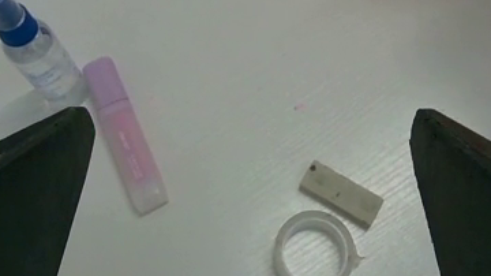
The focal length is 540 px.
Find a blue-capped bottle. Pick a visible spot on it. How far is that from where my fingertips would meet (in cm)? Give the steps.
Where the fingertips would meet: at (248, 117), depth ≈ 14.9 cm
Blue-capped bottle: at (30, 45), depth ≈ 31.9 cm
Ahead = object depth - fingertip depth = 31.9 - 14.9 = 17.0 cm
Right of the fingertips ≈ -13.8 cm
Down from the fingertips ≈ -2.4 cm
Distance = √(ahead² + right² + down²) = √(17.0² + (-13.8)² + (-2.4)²) = 22.0 cm
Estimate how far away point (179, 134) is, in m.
0.382
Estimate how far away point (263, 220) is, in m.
0.354
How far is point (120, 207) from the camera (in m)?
0.357
